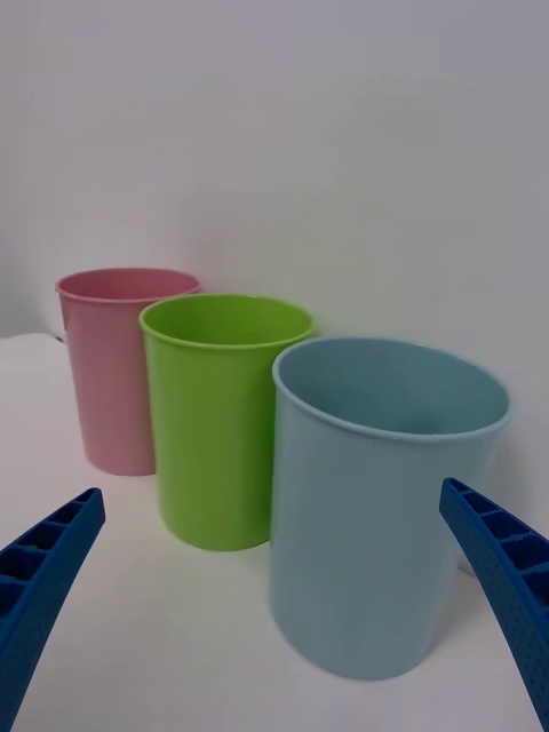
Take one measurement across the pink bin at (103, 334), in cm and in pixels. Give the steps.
Actual size ≈ 26.4 cm
Edge pixels: (128, 268), (128, 475)
Apparent size = 475 - 268 = 207 px
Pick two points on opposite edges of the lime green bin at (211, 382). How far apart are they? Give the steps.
Actual size ≈ 26.7 cm
Edge pixels: (225, 294), (225, 549)
Apparent size = 549 - 294 = 255 px
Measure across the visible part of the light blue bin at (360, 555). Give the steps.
Actual size ≈ 26.4 cm
Edge pixels: (387, 678), (392, 340)
Apparent size = sqrt((392 - 387)^2 + (678 - 340)^2) = 338 px
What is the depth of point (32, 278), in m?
0.926
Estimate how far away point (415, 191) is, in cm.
37.9
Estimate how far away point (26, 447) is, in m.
0.585
